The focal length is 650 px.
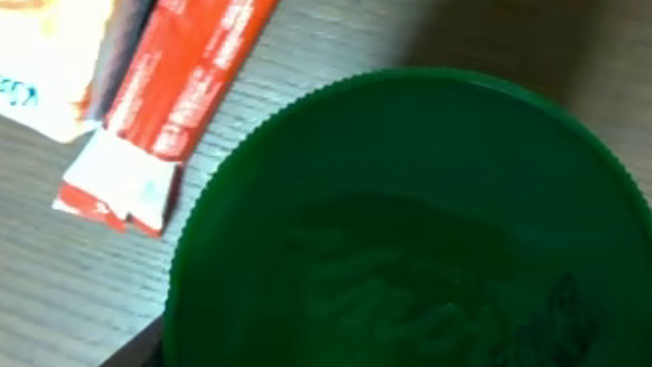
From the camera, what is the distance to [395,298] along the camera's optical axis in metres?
0.08

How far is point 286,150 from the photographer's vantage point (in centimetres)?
8.4

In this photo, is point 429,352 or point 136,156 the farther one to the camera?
point 136,156

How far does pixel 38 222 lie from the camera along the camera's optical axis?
0.745 feet

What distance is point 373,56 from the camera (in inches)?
7.25

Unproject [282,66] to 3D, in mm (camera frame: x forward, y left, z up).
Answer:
(191, 12, 35)

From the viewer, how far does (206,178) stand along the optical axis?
20.8 cm

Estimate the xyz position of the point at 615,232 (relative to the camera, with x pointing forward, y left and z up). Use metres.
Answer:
(0.080, -0.037, -0.006)

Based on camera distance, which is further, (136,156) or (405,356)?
(136,156)

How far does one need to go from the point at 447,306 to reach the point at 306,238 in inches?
0.77

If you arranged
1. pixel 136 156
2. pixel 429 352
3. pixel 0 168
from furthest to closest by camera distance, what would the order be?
pixel 0 168 > pixel 136 156 > pixel 429 352

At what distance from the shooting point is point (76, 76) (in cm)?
17.5

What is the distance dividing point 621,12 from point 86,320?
0.20m

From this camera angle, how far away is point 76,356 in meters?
0.24

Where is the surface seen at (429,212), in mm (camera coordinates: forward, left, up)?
(82, -13, -4)

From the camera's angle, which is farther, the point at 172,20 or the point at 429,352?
the point at 172,20

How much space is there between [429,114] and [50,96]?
12.8 centimetres

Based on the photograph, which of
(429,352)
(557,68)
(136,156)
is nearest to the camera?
(429,352)

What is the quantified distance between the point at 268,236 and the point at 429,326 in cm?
2.3

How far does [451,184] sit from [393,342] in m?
0.02

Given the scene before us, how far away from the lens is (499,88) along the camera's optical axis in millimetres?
84

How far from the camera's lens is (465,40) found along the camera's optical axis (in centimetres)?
17.7
